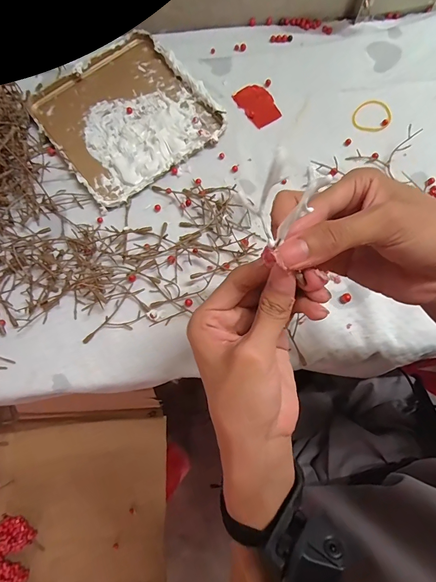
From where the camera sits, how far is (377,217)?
175 millimetres

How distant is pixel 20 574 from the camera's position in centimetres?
53.1

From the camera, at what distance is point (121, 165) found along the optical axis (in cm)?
40.4

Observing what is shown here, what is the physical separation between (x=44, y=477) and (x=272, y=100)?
0.685 m

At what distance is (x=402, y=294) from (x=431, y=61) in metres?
0.423

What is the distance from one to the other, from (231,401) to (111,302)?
0.219 metres

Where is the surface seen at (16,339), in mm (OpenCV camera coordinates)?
(-214, 51, 355)

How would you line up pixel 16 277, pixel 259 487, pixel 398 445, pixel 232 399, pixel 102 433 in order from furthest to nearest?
pixel 102 433 → pixel 398 445 → pixel 16 277 → pixel 259 487 → pixel 232 399

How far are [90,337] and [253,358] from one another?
23.1 cm

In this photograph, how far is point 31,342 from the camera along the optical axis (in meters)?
0.355

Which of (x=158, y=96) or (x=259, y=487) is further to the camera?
(x=158, y=96)

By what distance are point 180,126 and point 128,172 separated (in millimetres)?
86

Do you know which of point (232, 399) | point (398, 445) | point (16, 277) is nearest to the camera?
point (232, 399)

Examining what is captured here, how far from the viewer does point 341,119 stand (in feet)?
1.395

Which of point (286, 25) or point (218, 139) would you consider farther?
point (286, 25)

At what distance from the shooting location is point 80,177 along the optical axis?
0.393 meters

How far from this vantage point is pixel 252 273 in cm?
20.8

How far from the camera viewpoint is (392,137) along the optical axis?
41.5 cm

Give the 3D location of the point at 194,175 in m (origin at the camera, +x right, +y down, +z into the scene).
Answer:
(-0.029, -0.140, 0.407)

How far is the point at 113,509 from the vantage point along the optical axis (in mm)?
565

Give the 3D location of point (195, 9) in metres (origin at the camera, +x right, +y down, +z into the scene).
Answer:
(-0.032, -0.388, 0.461)

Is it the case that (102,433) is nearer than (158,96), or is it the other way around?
(158,96)

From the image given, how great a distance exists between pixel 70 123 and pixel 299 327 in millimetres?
378
